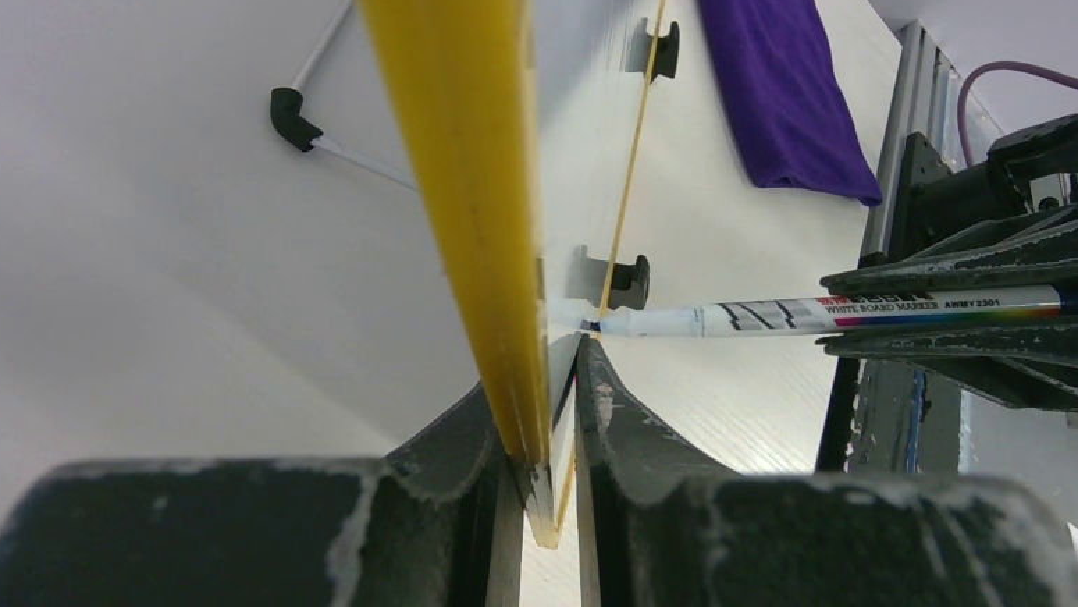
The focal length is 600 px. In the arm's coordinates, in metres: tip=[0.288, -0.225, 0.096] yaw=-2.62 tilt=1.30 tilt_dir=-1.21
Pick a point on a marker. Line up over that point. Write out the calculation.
Marker: at (831, 313)
Going straight down, the gripper lands at: (422, 406)
Offset right in the image ≈ 0.069 m
Offset up in the image ≈ 0.011 m
Image right, in the arm's axes = (cos(yaw), sin(yaw)) = (cos(-2.62), sin(-2.62)) = (-0.867, -0.498)
Image up, in the arm's axes = (-sin(yaw), cos(yaw)) = (0.498, -0.867)
Move = offset right × image right + offset up × image up = 0.069 × (-0.867, -0.498) + 0.011 × (0.498, -0.867) = (-0.054, -0.044) m
Goal = tip + move = (0.288, -0.225) + (-0.054, -0.044) = (0.234, -0.269) m
Length of the move = √((-0.054)² + (-0.044)²) = 0.070 m
Lined up before moving (within 0.02 m)? 0.070 ≥ 0.02, so no
